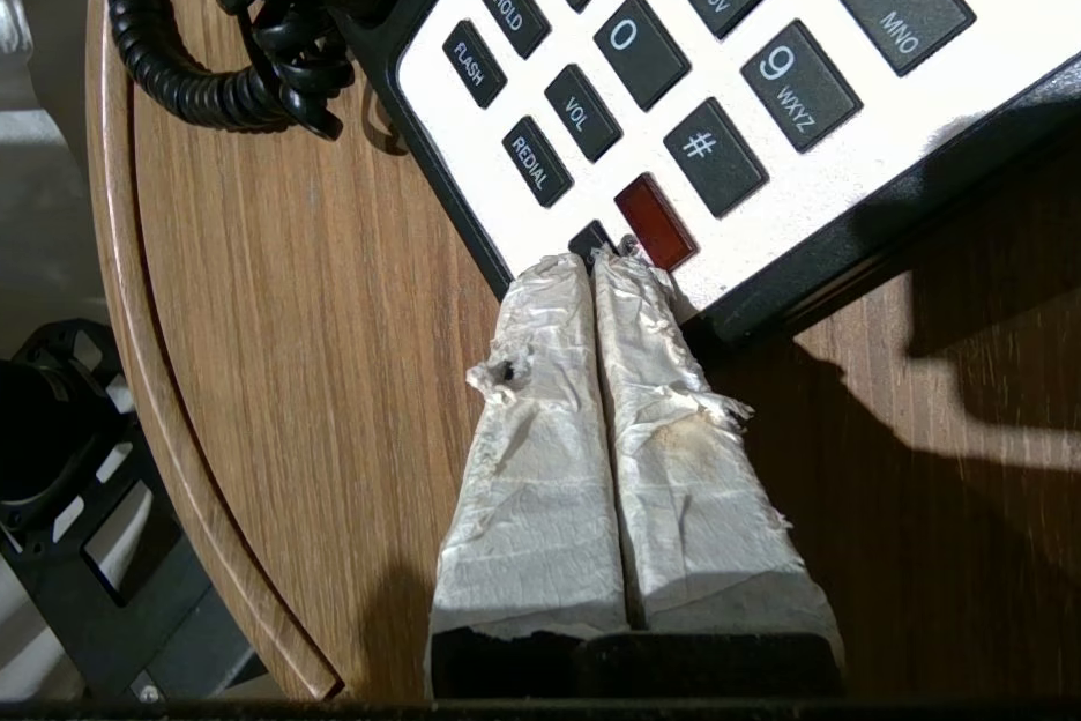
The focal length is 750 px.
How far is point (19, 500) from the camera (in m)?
0.490
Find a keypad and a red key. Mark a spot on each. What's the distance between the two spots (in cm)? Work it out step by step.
Keypad: pixel (706, 31), depth: about 10.8 cm
Red key: pixel (656, 222), depth: about 11.8 cm
Gap in the image plane: about 2.7 cm
Depth gap = 11.8 - 10.8 = 1.0 cm
Straight-line distance = sqrt(gap in the image plane^2 + depth gap^2) = sqrt(2.7^2 + 1.0^2) = 2.9 cm
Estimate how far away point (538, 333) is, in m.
0.103
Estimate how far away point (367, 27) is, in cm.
15.3
